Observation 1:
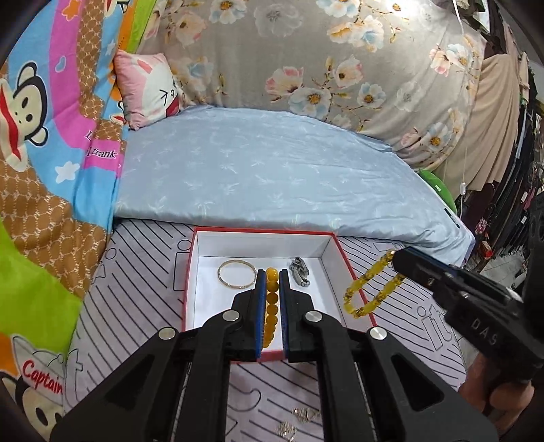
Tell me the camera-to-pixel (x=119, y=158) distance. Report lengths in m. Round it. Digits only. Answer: 0.40
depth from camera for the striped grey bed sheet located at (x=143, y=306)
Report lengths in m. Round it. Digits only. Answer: 0.24
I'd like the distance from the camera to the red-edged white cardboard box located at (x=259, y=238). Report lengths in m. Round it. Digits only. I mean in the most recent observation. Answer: 0.33
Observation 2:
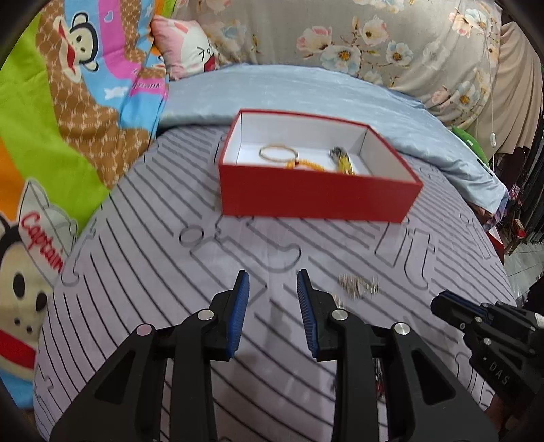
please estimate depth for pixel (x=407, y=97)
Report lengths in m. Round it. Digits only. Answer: 0.88
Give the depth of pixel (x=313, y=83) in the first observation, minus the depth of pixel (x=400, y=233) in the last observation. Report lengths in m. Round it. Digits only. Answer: 0.65
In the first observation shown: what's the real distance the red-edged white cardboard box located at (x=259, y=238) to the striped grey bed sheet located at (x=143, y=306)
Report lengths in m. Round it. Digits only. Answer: 0.21
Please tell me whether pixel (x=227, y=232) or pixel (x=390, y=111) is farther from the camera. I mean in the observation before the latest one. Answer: pixel (x=390, y=111)
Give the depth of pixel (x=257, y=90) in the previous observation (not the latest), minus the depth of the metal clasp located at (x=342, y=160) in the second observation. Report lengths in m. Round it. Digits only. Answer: 0.60
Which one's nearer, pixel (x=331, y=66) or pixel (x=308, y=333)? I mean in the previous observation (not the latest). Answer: pixel (x=308, y=333)
